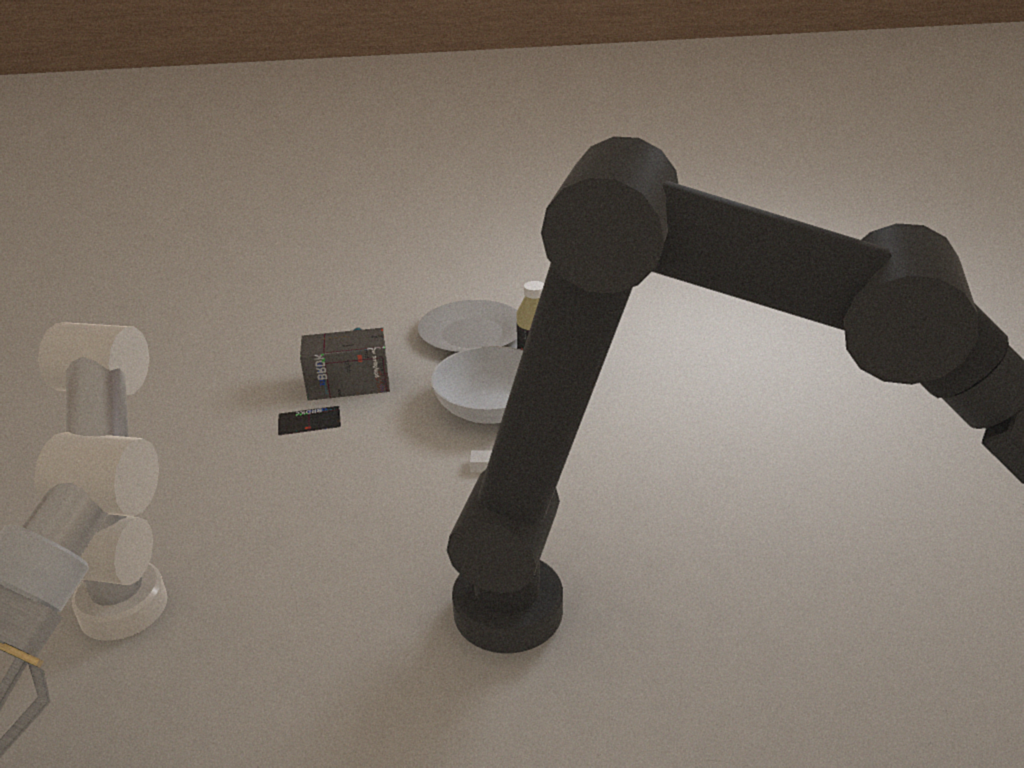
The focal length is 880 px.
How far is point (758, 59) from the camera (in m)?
2.972
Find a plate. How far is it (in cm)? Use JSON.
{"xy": [469, 325], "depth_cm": 144.4}
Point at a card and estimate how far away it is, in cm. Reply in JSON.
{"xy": [309, 420], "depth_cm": 123.0}
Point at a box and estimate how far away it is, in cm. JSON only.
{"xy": [344, 364], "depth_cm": 125.0}
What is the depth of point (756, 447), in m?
1.154
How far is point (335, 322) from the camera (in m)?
1.472
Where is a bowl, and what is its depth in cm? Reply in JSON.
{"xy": [477, 382], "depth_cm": 128.5}
